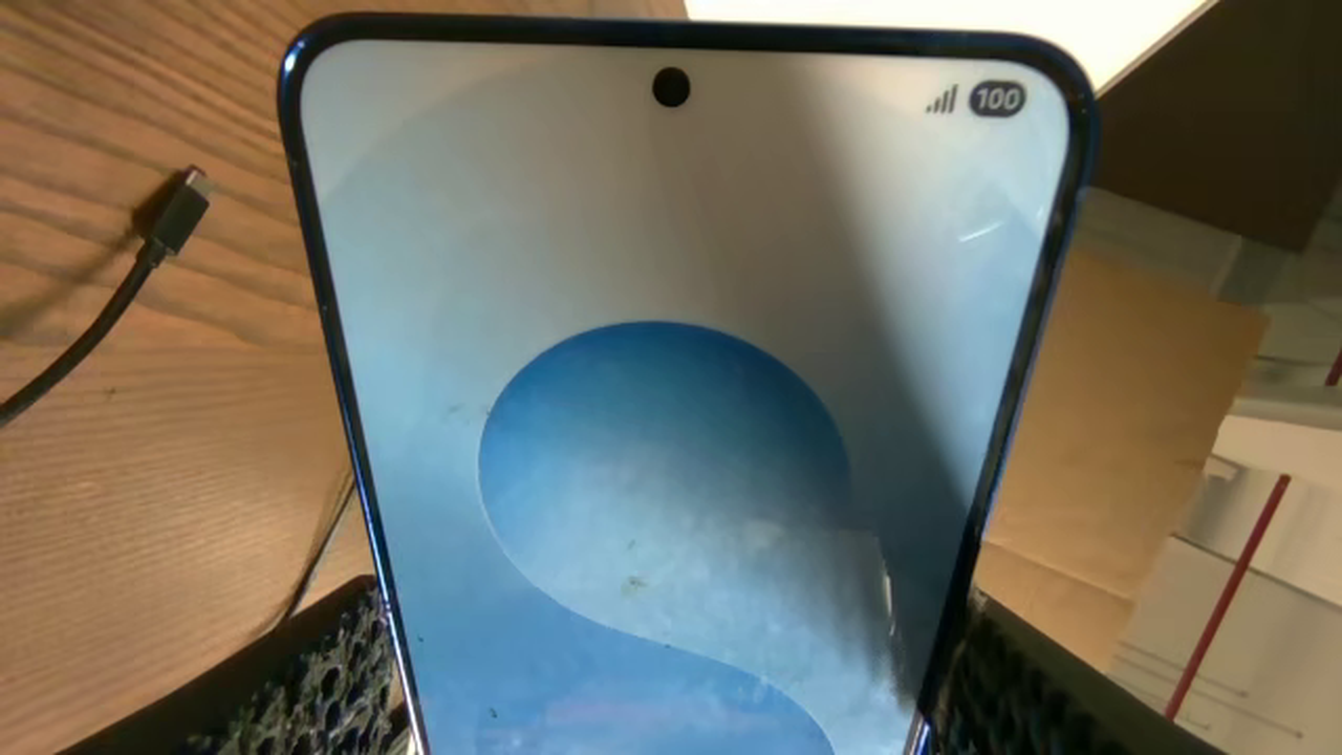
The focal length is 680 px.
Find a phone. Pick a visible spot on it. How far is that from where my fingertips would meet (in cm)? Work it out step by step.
Where the fingertips would meet: pixel (669, 619), depth ≈ 9.5 cm
Phone: pixel (686, 238), depth ≈ 7.1 cm
Ahead = object depth - fingertip depth = 7.1 - 9.5 = -2.4 cm
Right of the fingertips ≈ 0.2 cm
Down from the fingertips ≈ -4.8 cm
Total distance = sqrt(ahead^2 + right^2 + down^2) = sqrt((-2.4)^2 + 0.2^2 + (-4.8)^2) = 5.4 cm
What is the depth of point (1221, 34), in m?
0.762
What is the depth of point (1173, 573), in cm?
267.6
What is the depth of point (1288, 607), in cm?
254.9
